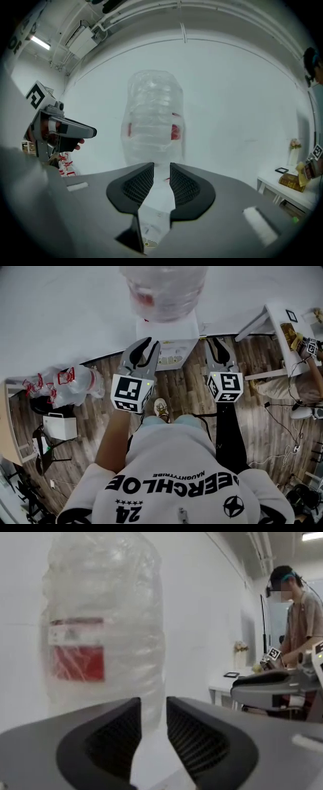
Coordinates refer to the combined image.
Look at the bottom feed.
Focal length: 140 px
**Question:** Given 10 centimeters, is the bottle at (101, 625) nearer the camera than that? Yes or no?
**Answer:** no

**Question:** the depth at the spot at (267, 692)?
**Answer:** roughly 17 centimeters

**Question:** what depth is the spot at (116, 710) at
**Answer:** roughly 9 centimeters

